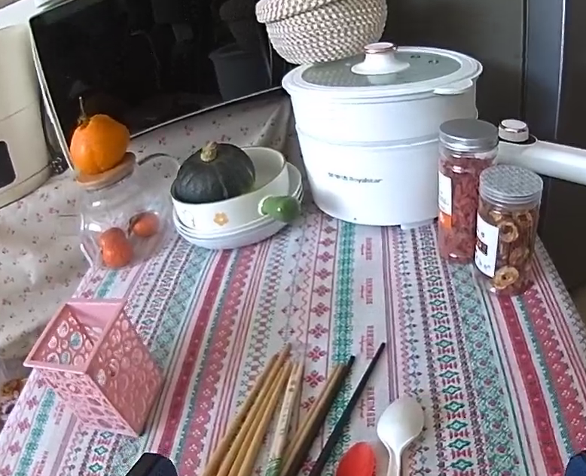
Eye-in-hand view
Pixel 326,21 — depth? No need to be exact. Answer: I'd say 0.52 metres.
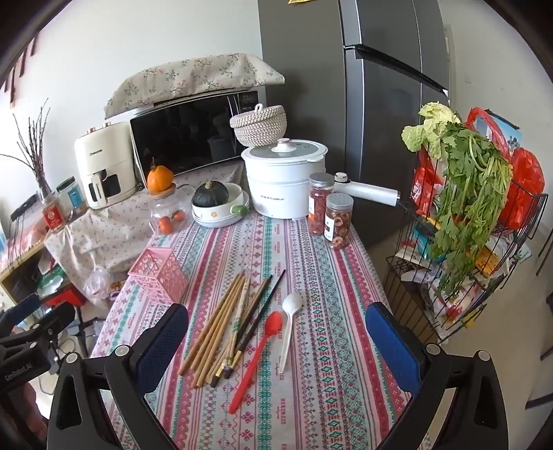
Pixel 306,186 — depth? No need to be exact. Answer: I'd say 0.51 metres.
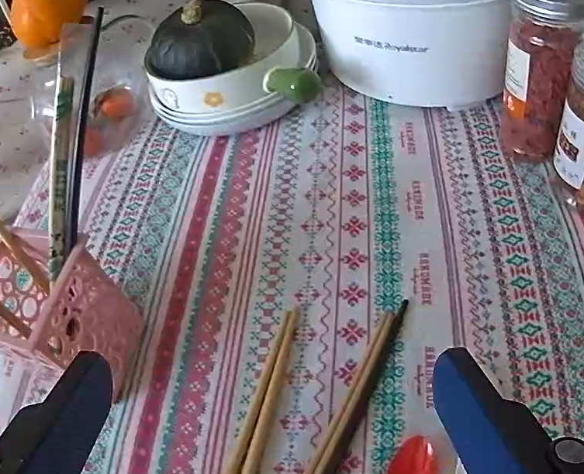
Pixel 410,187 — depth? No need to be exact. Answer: I'd say 0.36 metres.
